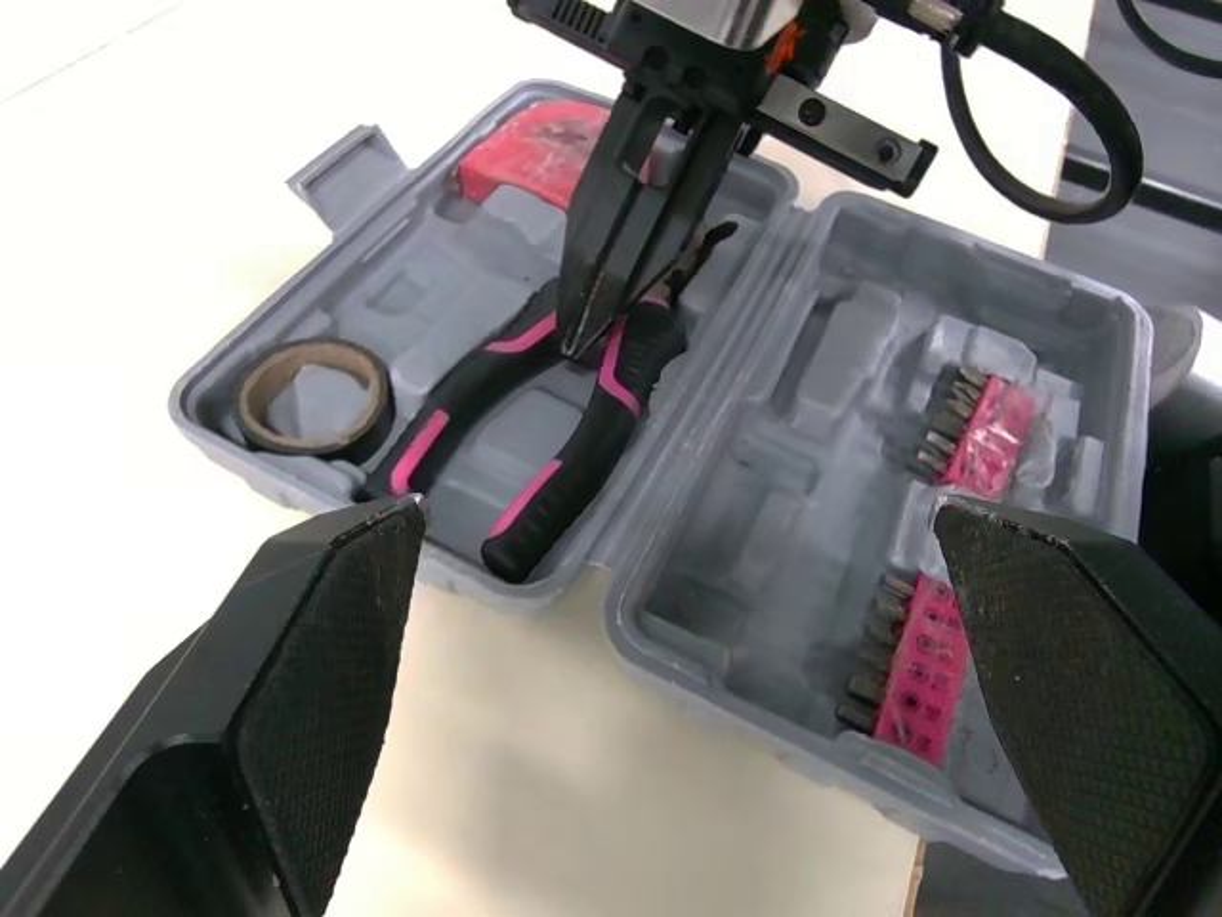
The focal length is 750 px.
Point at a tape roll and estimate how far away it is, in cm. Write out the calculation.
Location: (354, 444)
Edge pixels: (238, 387), (392, 407)
Size in pixels = √((392 − 238)² + (407 − 387)²) = 155 px
Actual size ≈ 4.4 cm
Depth = focal length × actual size / size in pixels = 750 × 4.4 / 155 = 21.3 cm
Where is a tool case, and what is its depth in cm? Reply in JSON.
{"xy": [753, 516], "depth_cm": 21.1}
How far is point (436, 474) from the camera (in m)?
0.210
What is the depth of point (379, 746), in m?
0.084
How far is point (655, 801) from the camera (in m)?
0.173
